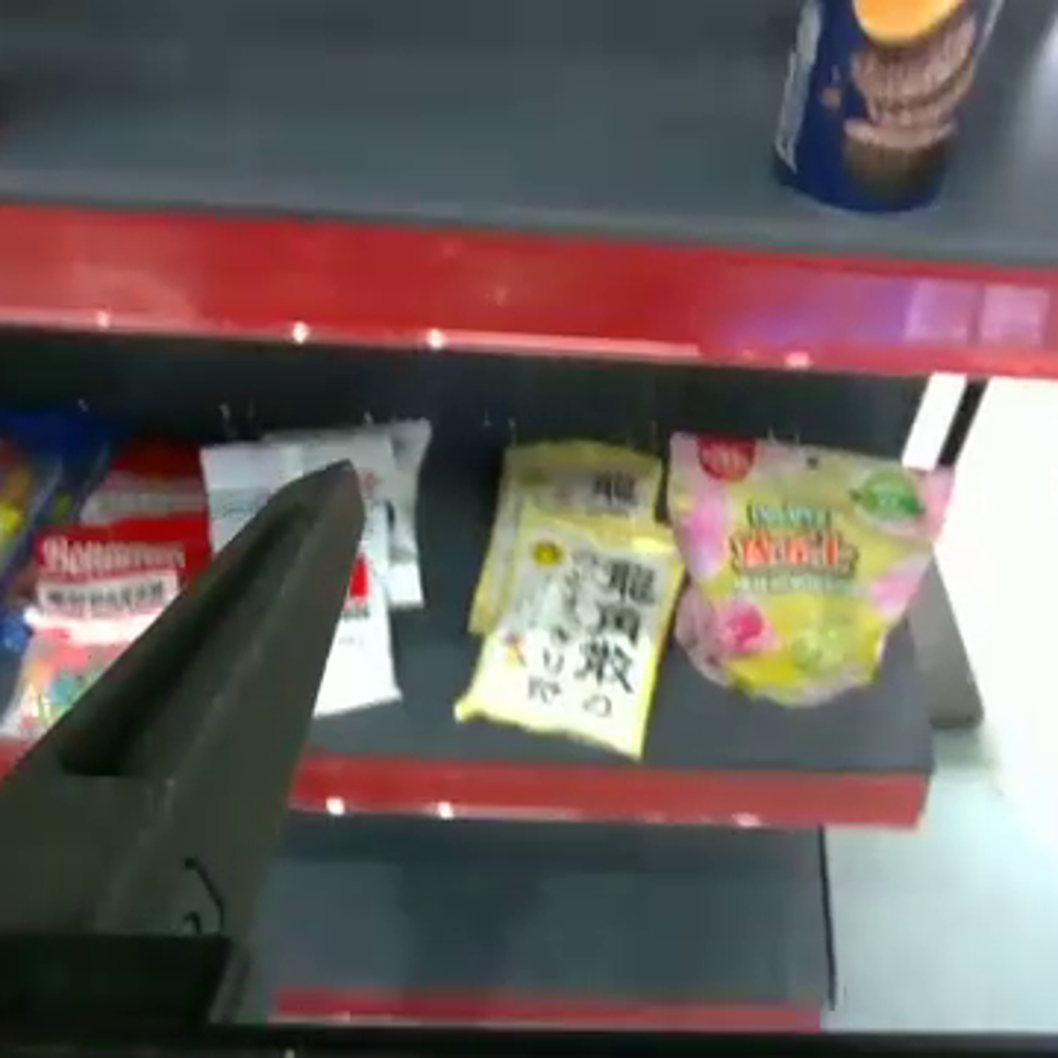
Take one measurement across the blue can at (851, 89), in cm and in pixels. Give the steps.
Real size ~ 5.9 cm
Opposite edges: (787, 75), (959, 113)
Size in pixels = sqrt((959 - 787)**2 + (113 - 75)**2) = 176 px
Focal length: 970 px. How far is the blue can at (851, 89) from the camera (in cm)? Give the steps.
Depth = focal length * real size / size in pixels = 970 * 5.9 / 176 = 32.5 cm
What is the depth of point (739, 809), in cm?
69.7
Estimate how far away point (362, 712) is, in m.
0.686
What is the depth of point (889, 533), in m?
0.609
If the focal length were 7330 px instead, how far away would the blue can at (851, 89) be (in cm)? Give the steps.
Depth = focal length * real size / size in pixels = 7330 * 5.9 / 176 = 245.7 cm
